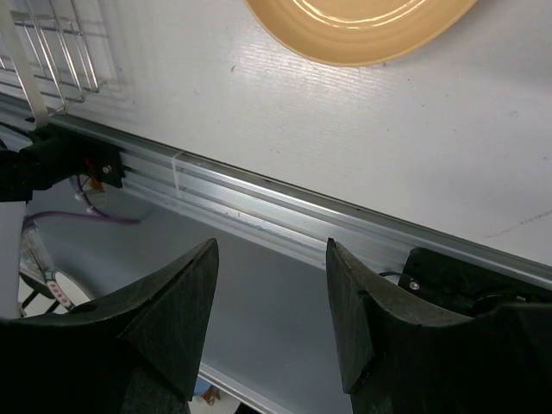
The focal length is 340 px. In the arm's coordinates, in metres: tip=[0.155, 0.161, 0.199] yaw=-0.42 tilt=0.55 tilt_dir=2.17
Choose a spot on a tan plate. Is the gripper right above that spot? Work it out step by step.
Tan plate: pixel (334, 32)
Where the gripper would land: (382, 115)
Gap right in the image ≈ -0.045 m
Gap up in the image ≈ 0.063 m
Image right, in the arm's axes = (cos(yaw), sin(yaw)) = (cos(-0.42), sin(-0.42)) = (0.913, -0.408)
Image up, in the arm's axes = (-sin(yaw), cos(yaw)) = (0.408, 0.913)
Move = gap right · image right + gap up · image up = -0.045 · (0.913, -0.408) + 0.063 · (0.408, 0.913) = (-0.015, 0.076) m
Goal = tip + move = (0.155, 0.161) + (-0.015, 0.076) = (0.140, 0.237) m
Length of the move = √((-0.015)² + 0.076²) = 0.077 m
Lined up (within 0.02 m)? 0.077 ≥ 0.02, so no
